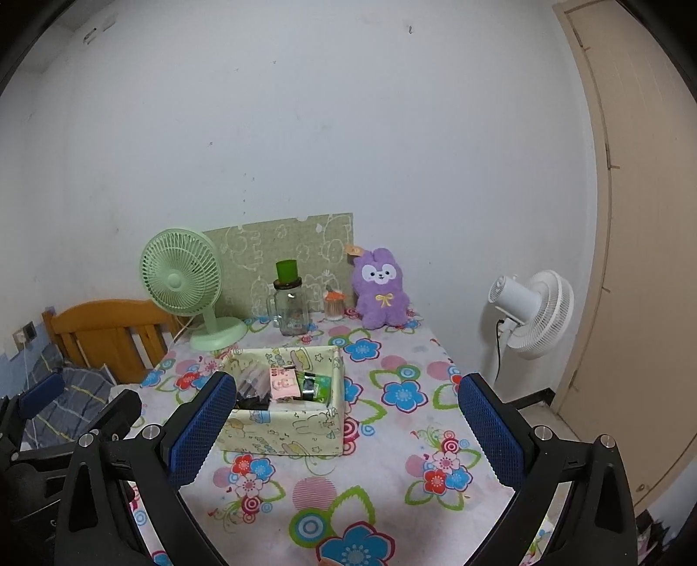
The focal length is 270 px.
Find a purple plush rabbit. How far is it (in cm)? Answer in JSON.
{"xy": [376, 280], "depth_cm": 68.3}
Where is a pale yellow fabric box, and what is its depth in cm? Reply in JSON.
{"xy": [294, 433], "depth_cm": 30.5}
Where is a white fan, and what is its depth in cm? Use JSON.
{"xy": [538, 309], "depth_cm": 64.5}
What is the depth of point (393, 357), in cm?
55.3
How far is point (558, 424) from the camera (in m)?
0.958
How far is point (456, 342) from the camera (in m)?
0.907
